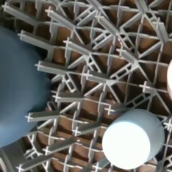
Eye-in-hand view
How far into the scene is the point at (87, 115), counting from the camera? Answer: 15.7 in
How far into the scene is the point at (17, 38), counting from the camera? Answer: 14.8 in
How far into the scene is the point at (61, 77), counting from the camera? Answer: 16.2 in
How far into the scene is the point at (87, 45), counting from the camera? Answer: 15.6 in
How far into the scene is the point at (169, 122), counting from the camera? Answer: 11.6 in
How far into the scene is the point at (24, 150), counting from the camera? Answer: 17.2 in
